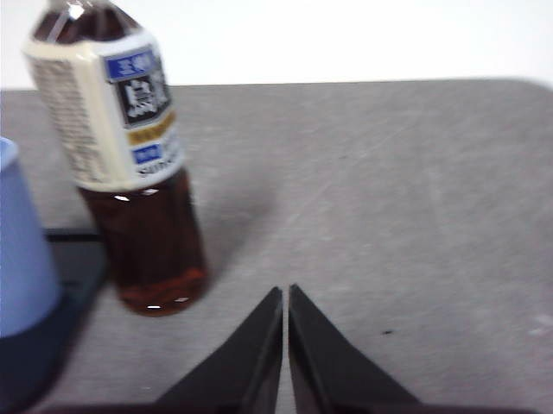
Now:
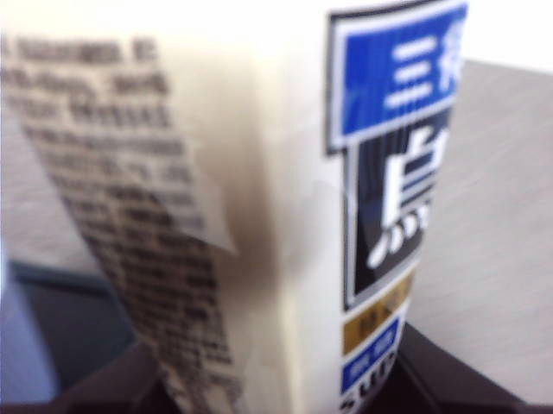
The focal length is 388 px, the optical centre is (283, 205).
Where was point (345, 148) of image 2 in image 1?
moved
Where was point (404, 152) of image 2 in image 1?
moved
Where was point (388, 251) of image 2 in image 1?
moved
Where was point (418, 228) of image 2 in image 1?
moved
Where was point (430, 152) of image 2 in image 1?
moved
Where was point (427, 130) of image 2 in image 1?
moved
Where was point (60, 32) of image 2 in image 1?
out of view
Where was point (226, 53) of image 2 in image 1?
out of view
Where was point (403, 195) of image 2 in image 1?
moved
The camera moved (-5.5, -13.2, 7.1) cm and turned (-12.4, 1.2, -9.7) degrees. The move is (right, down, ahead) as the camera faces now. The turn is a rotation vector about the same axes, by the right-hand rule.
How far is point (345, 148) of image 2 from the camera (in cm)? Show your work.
In image 1: it moved, so can't triangulate
Depth by eye ≈ 5.2 cm
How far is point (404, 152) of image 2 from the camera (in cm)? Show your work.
In image 1: it moved, so can't triangulate
Depth by eye ≈ 5.8 cm
